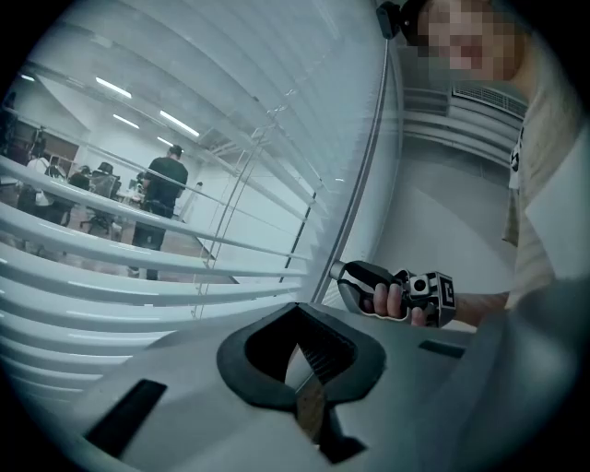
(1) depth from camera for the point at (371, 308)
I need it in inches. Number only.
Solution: 7.1
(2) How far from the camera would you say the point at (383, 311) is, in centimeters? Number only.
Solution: 16.3
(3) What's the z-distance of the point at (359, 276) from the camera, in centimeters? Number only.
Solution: 19.9
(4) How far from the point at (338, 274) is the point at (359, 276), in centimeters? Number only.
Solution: 3.4
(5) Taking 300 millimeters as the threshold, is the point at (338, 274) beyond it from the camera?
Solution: Nope
